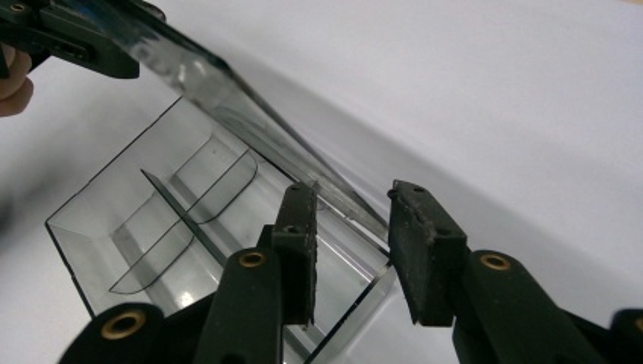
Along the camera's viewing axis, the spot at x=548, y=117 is 19.9 cm out.
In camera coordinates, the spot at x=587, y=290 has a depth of 15.6 cm.
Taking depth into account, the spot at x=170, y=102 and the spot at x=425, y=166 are 23.2 cm apart.
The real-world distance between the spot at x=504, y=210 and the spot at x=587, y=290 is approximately 5.1 cm.
